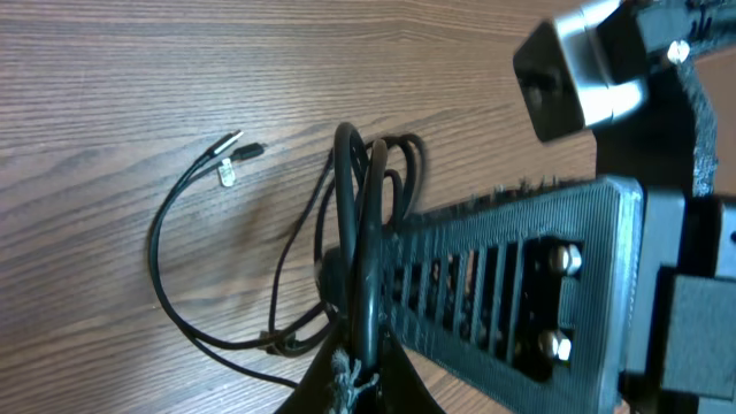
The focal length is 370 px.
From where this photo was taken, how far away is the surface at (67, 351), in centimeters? 25.6 cm.
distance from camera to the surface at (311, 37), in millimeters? 354 mm.
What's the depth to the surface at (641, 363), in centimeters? 8.7 cm.
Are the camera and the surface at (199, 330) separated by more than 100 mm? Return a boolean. True
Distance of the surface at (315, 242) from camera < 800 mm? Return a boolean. True
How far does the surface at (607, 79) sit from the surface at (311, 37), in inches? 11.6 in.
